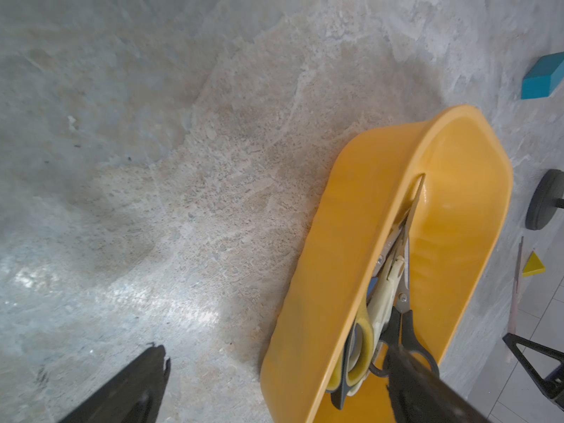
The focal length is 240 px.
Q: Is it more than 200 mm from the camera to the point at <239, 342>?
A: No.
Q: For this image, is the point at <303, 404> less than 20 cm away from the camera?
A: Yes.
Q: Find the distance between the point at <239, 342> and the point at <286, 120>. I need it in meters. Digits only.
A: 0.14
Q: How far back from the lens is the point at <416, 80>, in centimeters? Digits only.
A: 19
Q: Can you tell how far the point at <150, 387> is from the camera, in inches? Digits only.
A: 3
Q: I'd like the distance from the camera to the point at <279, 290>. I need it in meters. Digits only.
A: 0.17
